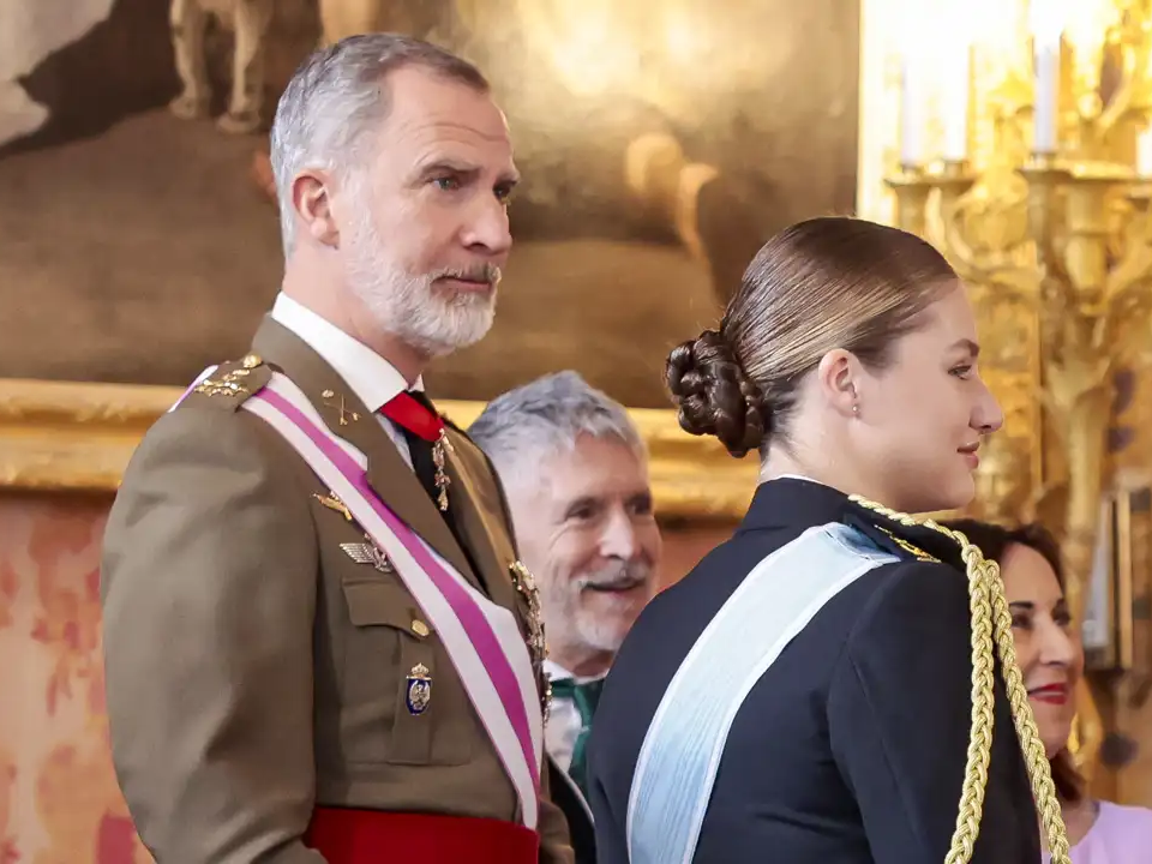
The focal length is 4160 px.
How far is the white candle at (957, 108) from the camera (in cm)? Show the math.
Endpoints: (957, 38), (952, 162)
Real span ≈ 18.6 cm
Span in the image = sqrt((957 - 952)^2 + (162 - 38)^2) = 124 px
Distance = focal length * real span / span in the image = 4160 * 18.6 / 124 = 624.0 cm
